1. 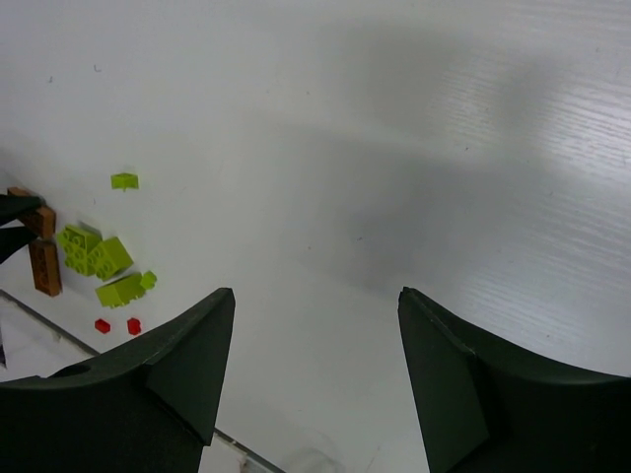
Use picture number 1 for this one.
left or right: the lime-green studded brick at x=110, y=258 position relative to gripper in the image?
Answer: left
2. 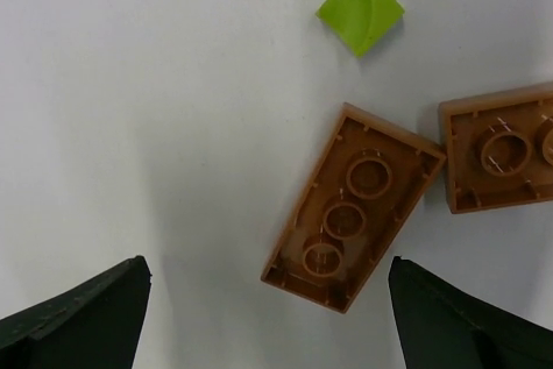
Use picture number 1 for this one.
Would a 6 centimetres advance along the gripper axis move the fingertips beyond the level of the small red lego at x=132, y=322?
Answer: no
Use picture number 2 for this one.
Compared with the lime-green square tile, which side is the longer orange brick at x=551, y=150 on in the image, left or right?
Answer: right
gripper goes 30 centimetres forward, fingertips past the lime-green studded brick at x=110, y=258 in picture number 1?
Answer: yes
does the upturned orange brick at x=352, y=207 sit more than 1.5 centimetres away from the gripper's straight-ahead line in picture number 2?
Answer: yes
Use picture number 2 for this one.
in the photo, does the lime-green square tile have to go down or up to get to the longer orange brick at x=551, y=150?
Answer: down
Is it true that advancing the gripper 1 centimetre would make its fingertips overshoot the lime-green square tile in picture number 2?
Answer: no
